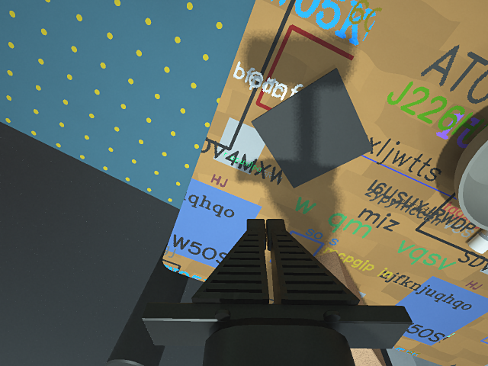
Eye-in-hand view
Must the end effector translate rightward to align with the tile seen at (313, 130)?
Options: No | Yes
Yes

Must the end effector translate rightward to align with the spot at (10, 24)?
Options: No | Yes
No

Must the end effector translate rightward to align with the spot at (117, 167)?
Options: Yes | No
No

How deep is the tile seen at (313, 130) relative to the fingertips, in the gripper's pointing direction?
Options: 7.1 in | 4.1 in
4.1 in

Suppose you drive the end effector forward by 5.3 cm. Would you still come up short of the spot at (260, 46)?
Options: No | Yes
Yes

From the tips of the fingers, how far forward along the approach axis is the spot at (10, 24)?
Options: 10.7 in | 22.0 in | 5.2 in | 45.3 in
5.2 in

